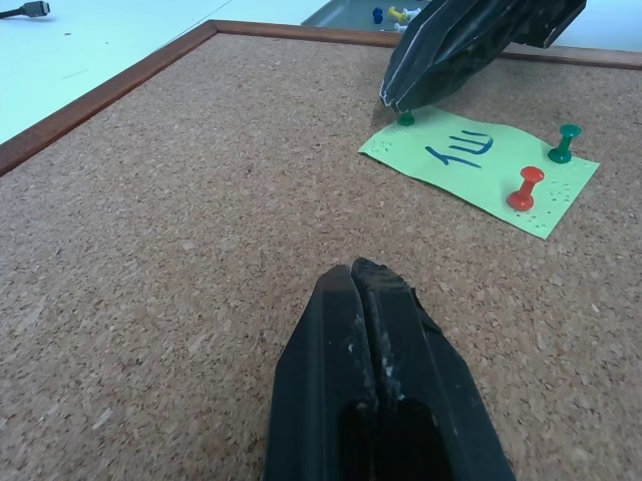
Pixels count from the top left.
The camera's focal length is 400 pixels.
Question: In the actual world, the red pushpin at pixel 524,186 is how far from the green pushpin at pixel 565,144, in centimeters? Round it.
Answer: 3

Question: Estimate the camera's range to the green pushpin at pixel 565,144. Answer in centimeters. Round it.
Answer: 14

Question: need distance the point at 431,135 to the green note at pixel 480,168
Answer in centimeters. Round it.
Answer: 3

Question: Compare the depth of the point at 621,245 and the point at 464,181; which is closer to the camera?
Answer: point at 621,245

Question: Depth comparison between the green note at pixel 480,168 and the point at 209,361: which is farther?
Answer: green note at pixel 480,168

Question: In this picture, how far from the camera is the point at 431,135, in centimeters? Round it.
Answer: 16

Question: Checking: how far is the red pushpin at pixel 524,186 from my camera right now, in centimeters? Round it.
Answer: 13

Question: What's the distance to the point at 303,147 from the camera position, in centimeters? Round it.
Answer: 16

